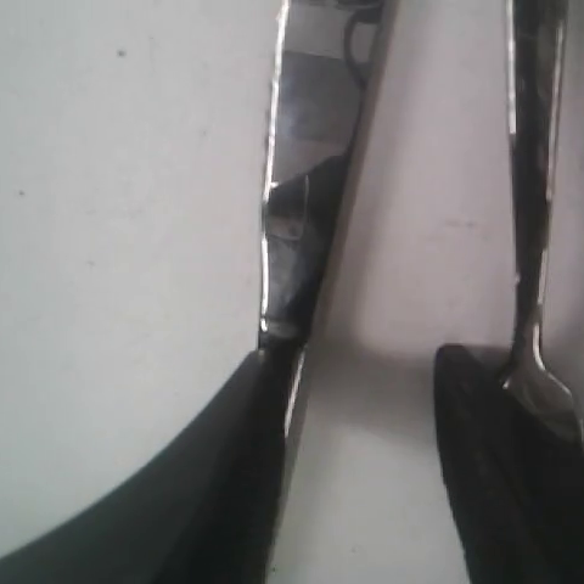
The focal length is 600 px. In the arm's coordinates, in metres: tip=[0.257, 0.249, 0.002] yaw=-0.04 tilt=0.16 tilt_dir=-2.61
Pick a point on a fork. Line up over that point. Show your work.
Fork: pixel (533, 183)
Where the gripper would land: (348, 405)
Gap right in the picture ~ 0.031 m
Gap up in the picture ~ 0.049 m
Picture right, in the arm's axes = (cos(yaw), sin(yaw)) = (cos(-0.04), sin(-0.04)) = (0.999, -0.040)
Picture up, in the arm's axes = (-sin(yaw), cos(yaw)) = (0.040, 0.999)
Move = gap right * picture right + gap up * picture up = 0.031 * (0.999, -0.040) + 0.049 * (0.040, 0.999) = (0.033, 0.048) m
Goal = tip + move = (0.257, 0.249) + (0.033, 0.048) = (0.290, 0.297) m
Length of the move = sqrt(0.033**2 + 0.048**2) = 0.058 m
Lined up to begin with (within 0.02 m)? 0.058 >= 0.02, so no
